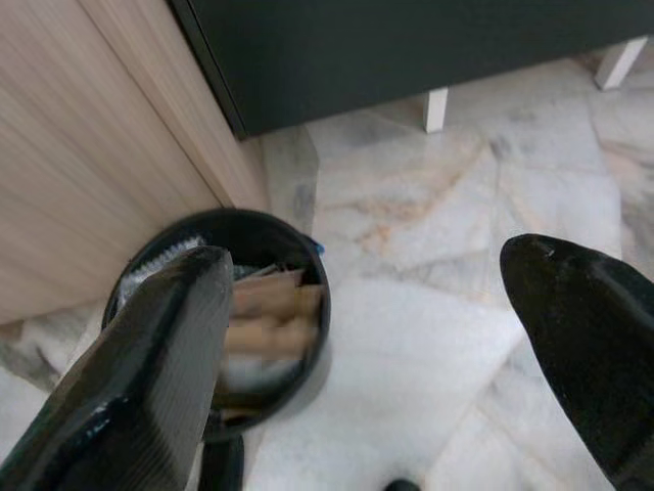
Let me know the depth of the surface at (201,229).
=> 58.3 cm.
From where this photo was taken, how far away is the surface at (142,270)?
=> 55.0 cm.
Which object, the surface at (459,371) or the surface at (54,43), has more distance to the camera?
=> The surface at (459,371).
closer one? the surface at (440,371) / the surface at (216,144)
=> The surface at (216,144).
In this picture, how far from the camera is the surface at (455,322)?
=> 71.2 cm.
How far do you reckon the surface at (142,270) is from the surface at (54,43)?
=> 29.9 cm.
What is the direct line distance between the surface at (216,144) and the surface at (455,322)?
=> 48.6 cm.
